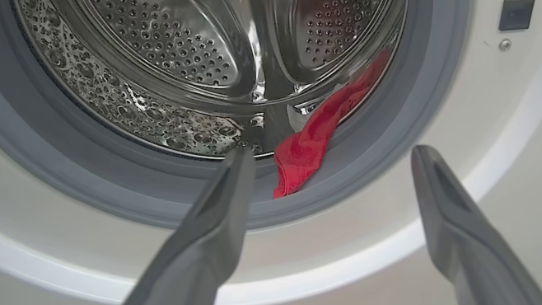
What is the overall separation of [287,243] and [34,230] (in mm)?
202

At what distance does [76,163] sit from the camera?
0.31 meters

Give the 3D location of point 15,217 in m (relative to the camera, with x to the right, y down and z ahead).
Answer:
(-0.192, 0.048, 0.332)

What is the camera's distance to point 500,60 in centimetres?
26.3

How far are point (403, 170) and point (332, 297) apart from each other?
0.447ft

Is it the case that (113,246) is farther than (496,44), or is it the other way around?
(113,246)

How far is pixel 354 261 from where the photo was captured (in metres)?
0.37

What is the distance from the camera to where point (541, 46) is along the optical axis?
25.4 cm

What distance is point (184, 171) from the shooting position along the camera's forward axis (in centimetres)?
38.1

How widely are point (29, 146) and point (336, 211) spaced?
0.24 metres

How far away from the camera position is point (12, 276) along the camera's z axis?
0.34m

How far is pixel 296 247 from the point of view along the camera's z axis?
37.9 centimetres

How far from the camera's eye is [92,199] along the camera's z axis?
0.32 meters

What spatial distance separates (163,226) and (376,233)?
18.6 centimetres

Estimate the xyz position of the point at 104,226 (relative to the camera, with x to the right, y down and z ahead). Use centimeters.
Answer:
(-13.0, 5.7, 34.3)

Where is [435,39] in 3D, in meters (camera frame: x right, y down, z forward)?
(0.112, -0.077, 0.258)

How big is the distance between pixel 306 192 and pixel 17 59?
236 mm

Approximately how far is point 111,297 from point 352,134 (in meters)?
0.24

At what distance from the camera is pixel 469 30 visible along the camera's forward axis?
255 millimetres
